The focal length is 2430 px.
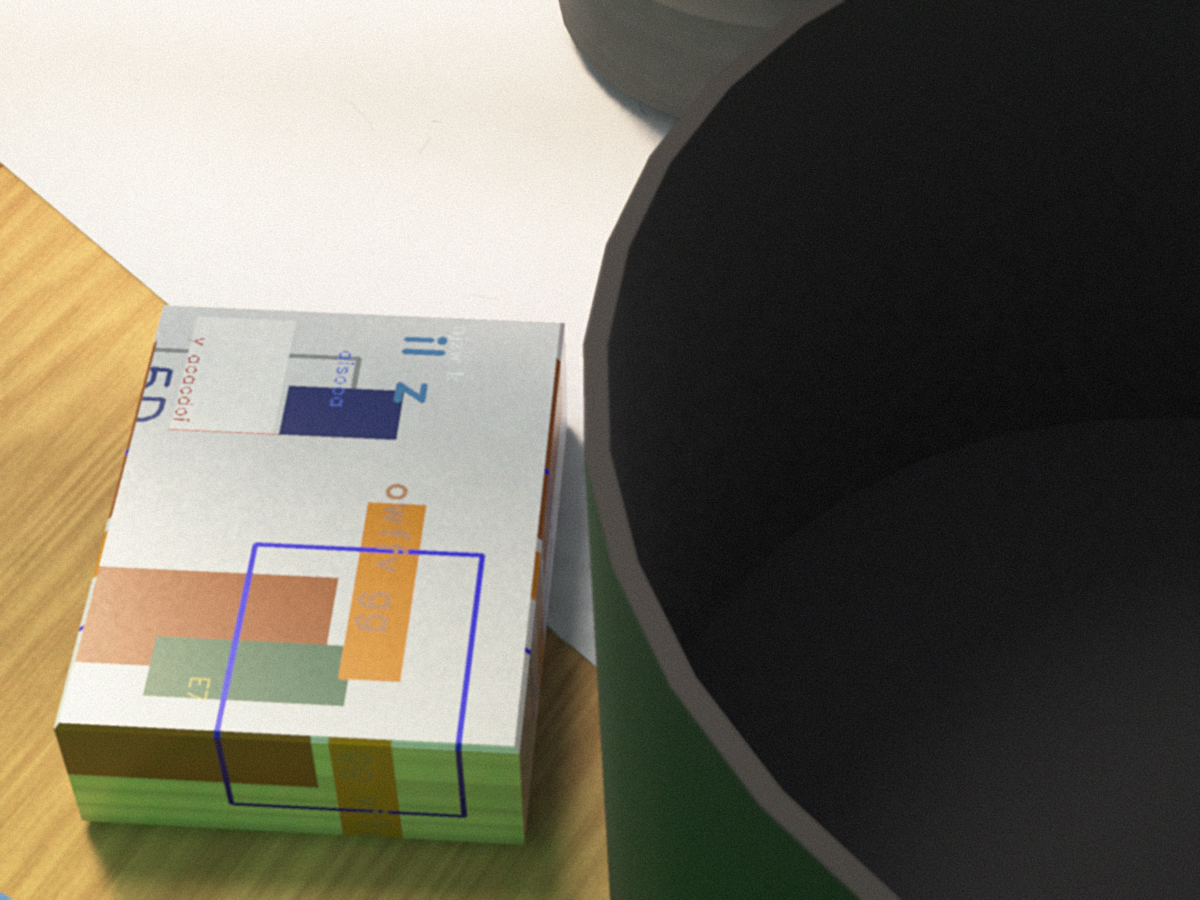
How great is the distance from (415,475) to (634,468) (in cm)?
7.1

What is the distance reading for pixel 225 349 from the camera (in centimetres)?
41.6

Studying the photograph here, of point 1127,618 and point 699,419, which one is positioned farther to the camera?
point 1127,618

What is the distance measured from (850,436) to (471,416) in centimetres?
6.4

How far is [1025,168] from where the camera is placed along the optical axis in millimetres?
385

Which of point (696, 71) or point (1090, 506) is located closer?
point (1090, 506)

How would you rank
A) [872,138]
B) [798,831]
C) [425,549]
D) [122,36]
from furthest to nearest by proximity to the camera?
[122,36], [425,549], [872,138], [798,831]

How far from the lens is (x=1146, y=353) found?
42.2 cm

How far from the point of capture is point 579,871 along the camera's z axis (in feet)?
1.245

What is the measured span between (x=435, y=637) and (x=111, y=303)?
0.406 ft

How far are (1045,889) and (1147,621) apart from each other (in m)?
0.056

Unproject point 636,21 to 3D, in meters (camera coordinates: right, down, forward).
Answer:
(0.007, -0.084, 0.478)

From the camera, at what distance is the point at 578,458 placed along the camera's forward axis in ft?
1.426

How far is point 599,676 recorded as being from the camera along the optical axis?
0.313 m

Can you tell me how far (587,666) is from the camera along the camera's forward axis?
40.5 centimetres

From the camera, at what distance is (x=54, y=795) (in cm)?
38.9

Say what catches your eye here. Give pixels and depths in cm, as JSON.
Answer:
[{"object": "box", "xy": [325, 578], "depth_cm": 38.3}]

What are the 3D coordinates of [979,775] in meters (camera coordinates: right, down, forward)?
(0.060, 0.052, 0.385)
